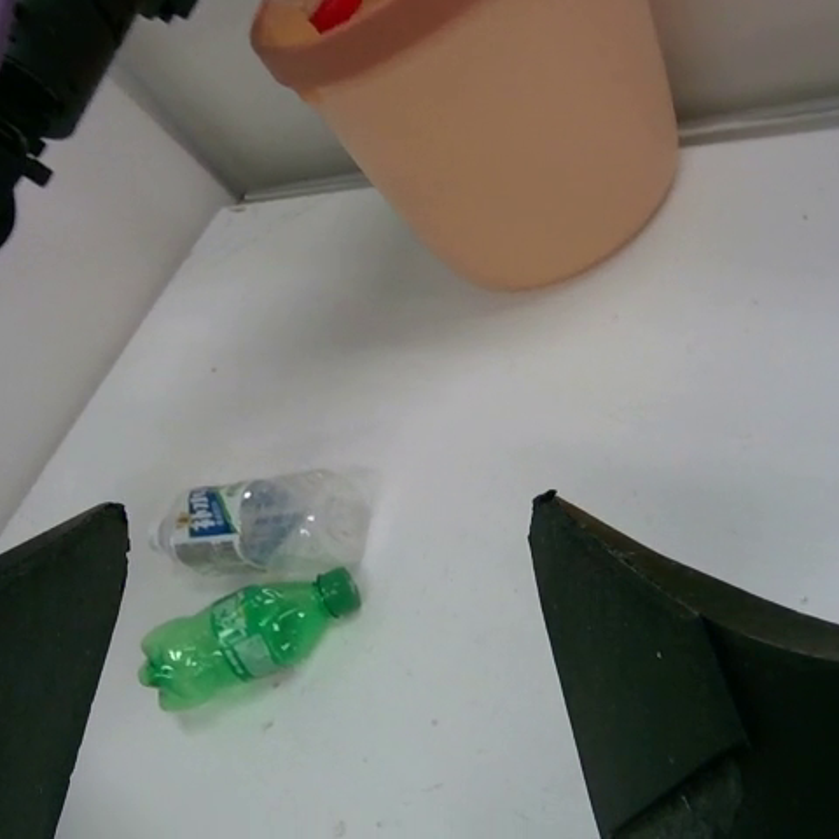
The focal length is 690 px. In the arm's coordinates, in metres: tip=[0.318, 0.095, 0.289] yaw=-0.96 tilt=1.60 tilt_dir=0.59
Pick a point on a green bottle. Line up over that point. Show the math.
Green bottle: pixel (257, 630)
Spot straight below the gripper: (661, 789)
Error right in the picture ≈ -0.216 m
Error up in the picture ≈ 0.118 m
Picture right, in the arm's axes = (cos(yaw), sin(yaw)) = (cos(-0.96), sin(-0.96)) = (0.574, -0.819)
Picture up, in the arm's axes = (-sin(yaw), cos(yaw)) = (0.819, 0.574)
Move = error right × picture right + error up × picture up = -0.216 × (0.574, -0.819) + 0.118 × (0.819, 0.574) = (-0.027, 0.245) m
Target = tip + move = (0.318, 0.095) + (-0.027, 0.245) = (0.291, 0.340) m
Distance to move = √((-0.027)² + 0.245²) = 0.246 m
Lined up before moving (within 0.02 m)? 0.246 ≥ 0.02, so no
